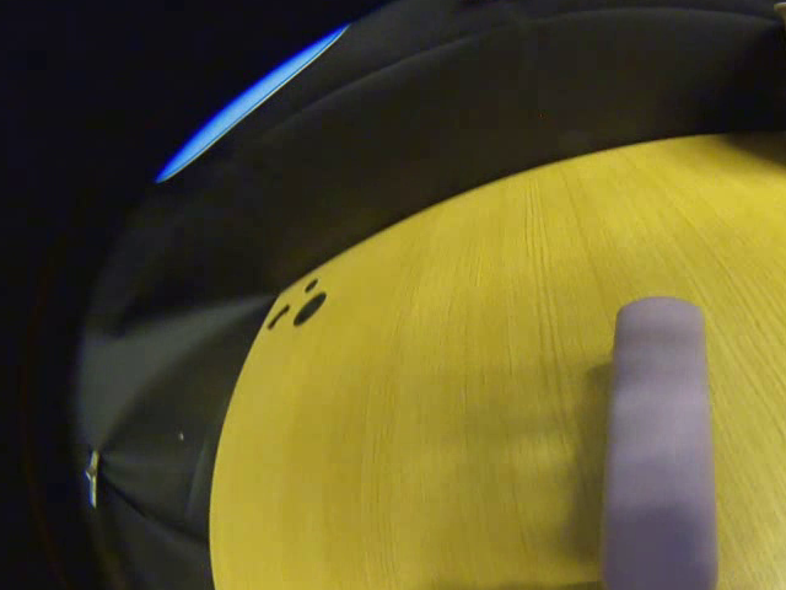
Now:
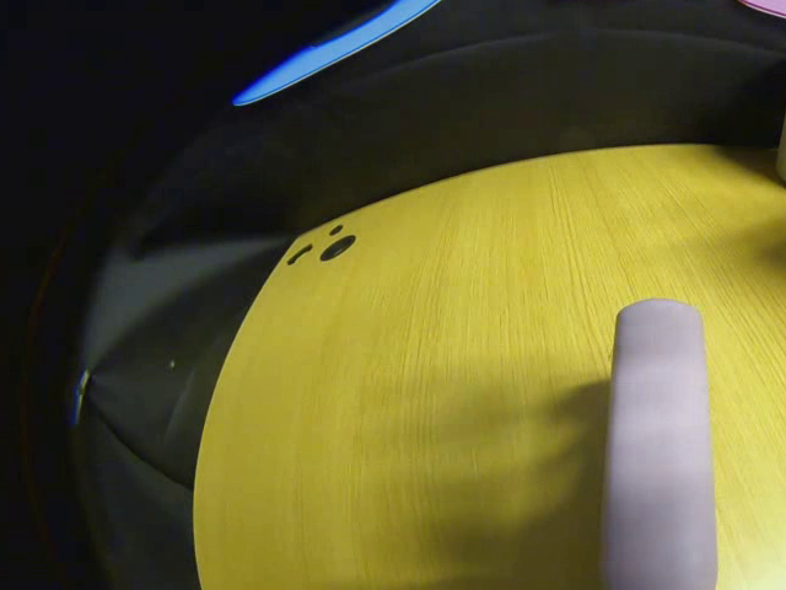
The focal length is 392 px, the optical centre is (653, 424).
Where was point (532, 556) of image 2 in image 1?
out of view
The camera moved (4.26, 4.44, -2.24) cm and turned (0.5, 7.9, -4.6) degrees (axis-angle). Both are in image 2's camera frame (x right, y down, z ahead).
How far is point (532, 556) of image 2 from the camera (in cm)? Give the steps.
In image 1: out of view, so can't triangulate
Depth by eye ~ 17.7 cm
